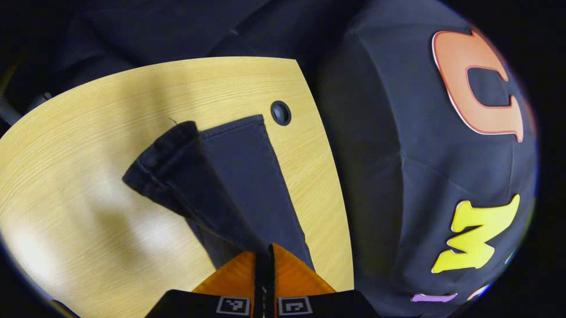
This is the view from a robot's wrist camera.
Does pixel (x=379, y=135) appear deeper in the image than pixel (x=363, y=191)? Answer yes or no. Answer: No
Give an estimate of the distance between pixel (x=124, y=207) and pixel (x=259, y=152). Give it in metres. Leave out the unit. Answer: 0.204
Pixel (x=259, y=152) vs pixel (x=317, y=89), which is nearer the lens? Answer: pixel (x=259, y=152)
What is the distance between the camera and pixel (x=237, y=307) in metres? Leave out the unit. Answer: 0.050
Looking at this photo, what's the depth of pixel (x=124, y=207) in metres? Leave out the unit. Answer: 0.139
Please give distance of pixel (x=379, y=135) from pixel (x=363, y=191). Give it in metres. Leave out the unit. Answer: 0.178
Under 0.1 metres from the camera, pixel (x=117, y=124)? Answer yes or no. Answer: No
